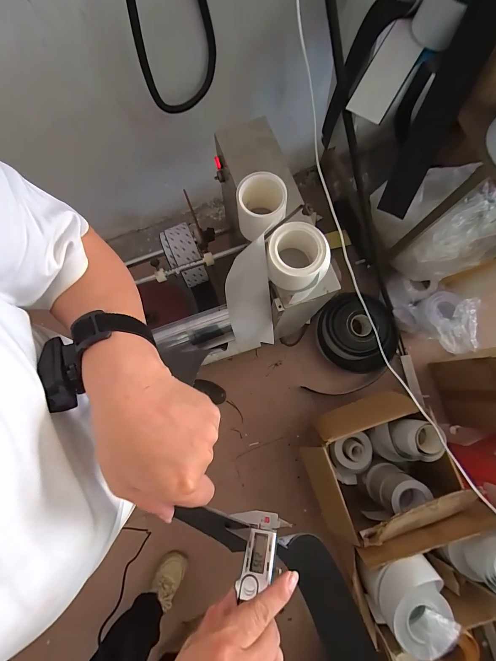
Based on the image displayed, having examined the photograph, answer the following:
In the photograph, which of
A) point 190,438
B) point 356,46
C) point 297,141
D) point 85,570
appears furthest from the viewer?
point 297,141

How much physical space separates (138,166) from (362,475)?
5.086 feet

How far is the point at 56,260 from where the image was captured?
10.17 inches

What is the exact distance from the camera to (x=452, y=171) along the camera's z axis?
0.902 m

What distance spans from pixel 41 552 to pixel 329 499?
2.974ft

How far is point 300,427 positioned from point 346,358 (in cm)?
32.9

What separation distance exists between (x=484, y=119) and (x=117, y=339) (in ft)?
2.724

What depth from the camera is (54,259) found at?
257mm

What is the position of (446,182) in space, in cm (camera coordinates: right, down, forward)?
(62.7, -46.8, 93.1)

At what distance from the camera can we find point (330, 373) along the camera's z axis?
1.186m

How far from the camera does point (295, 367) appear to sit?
1.221m

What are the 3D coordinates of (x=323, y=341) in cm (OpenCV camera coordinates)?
(30.2, 4.5, 117.4)

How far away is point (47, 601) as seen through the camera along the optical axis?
242 mm

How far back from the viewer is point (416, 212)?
937 millimetres

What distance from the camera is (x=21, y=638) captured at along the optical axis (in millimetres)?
234

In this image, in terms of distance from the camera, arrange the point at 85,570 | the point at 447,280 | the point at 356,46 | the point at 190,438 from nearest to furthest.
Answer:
the point at 190,438, the point at 85,570, the point at 356,46, the point at 447,280

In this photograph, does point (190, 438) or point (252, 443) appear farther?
point (252, 443)

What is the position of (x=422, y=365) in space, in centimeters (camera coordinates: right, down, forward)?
(75.2, 15.1, 126.5)

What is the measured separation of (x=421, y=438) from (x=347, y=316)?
46.6 cm

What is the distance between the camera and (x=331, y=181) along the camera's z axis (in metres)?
1.329

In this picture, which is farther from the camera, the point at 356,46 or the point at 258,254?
the point at 356,46

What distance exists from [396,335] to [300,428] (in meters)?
0.509

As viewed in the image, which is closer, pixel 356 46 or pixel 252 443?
pixel 356 46
